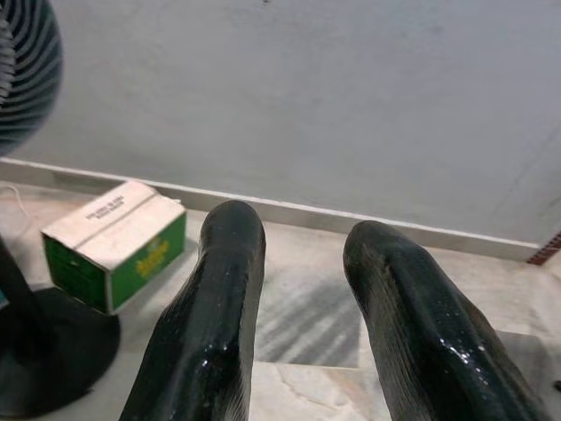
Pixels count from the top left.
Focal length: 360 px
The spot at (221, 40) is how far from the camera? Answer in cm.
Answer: The camera is 88.3 cm from the spot at (221, 40).
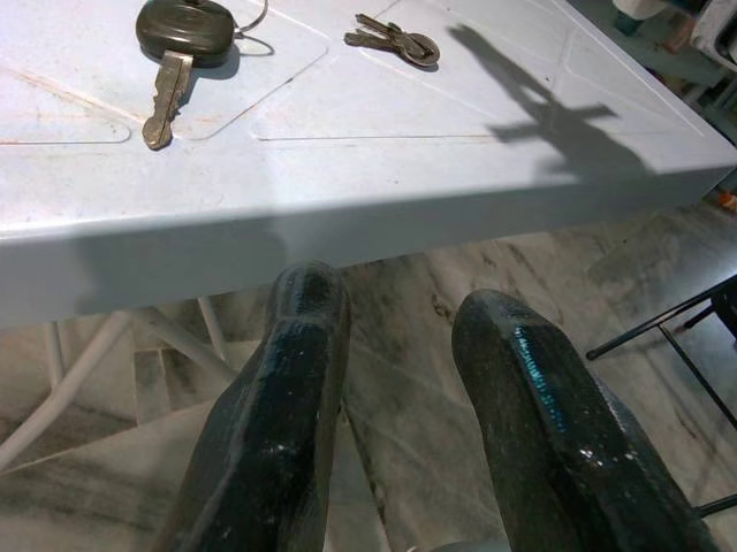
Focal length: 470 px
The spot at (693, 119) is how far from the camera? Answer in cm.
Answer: The camera is 38.7 cm from the spot at (693, 119).
